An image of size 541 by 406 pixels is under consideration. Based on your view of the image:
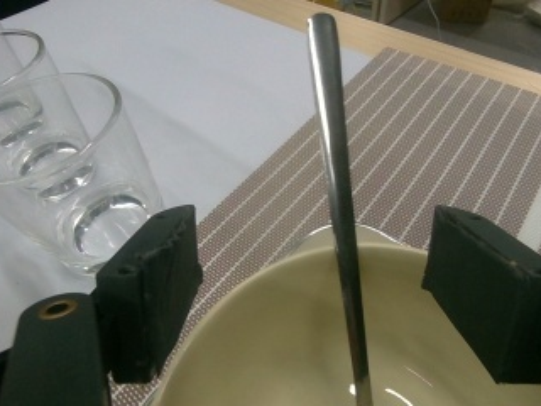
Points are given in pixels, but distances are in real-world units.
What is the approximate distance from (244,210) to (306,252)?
0.106 metres

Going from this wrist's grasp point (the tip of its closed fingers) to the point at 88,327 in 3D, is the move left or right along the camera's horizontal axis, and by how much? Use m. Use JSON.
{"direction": "left", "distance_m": 0.041}

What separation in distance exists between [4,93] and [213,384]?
165 mm

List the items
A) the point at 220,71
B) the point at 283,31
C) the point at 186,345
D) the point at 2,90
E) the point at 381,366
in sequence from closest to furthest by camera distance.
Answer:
the point at 186,345
the point at 381,366
the point at 2,90
the point at 220,71
the point at 283,31

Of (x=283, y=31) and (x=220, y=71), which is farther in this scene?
(x=283, y=31)

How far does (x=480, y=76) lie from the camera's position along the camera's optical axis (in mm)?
284

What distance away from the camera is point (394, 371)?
14.6cm

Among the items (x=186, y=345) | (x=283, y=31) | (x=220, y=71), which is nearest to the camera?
(x=186, y=345)

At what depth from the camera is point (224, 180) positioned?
0.241 metres

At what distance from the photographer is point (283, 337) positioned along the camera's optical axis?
132mm

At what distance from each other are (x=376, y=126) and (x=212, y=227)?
13.6 centimetres

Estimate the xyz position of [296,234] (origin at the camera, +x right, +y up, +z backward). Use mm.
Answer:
(15, -18, -210)

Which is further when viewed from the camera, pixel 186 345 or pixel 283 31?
pixel 283 31

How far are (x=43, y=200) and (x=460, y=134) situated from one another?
24.5 centimetres

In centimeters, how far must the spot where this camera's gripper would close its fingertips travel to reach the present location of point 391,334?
6.2

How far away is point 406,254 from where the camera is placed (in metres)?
0.120

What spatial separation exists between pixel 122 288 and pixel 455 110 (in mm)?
266

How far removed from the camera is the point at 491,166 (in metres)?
0.227

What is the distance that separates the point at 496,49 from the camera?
1.440 m

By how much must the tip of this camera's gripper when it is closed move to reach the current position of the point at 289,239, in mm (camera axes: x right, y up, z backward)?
(-1, -14, -96)

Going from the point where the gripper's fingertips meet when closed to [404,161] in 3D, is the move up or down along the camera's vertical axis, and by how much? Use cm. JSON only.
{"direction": "up", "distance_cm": 3.4}

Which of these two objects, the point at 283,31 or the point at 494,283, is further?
the point at 283,31

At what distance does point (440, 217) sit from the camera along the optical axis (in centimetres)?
8.9

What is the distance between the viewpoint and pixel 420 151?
24.1cm

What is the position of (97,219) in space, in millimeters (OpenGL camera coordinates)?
(-79, -7, -170)

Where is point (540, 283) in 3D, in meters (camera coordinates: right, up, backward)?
(0.047, -0.014, -0.063)

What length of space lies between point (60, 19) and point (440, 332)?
1.603ft
